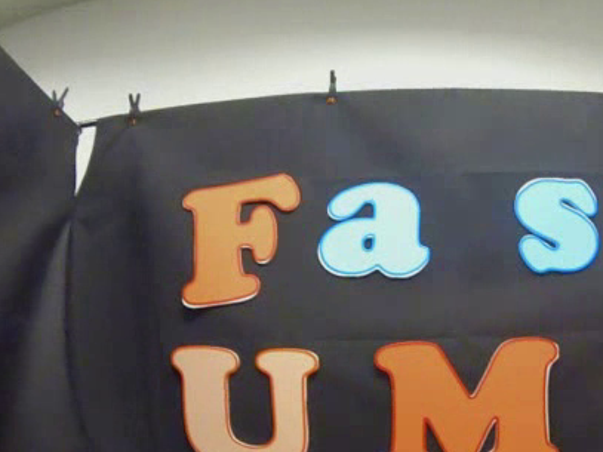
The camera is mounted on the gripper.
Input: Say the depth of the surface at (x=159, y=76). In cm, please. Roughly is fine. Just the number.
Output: 190
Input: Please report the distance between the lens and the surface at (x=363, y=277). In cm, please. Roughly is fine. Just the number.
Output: 88
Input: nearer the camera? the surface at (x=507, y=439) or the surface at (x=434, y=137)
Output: surface at (x=507, y=439)
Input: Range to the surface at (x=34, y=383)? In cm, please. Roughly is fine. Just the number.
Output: 81
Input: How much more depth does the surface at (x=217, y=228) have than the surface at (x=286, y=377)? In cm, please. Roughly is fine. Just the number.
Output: 14
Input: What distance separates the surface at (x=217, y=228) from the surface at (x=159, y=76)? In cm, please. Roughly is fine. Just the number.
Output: 126
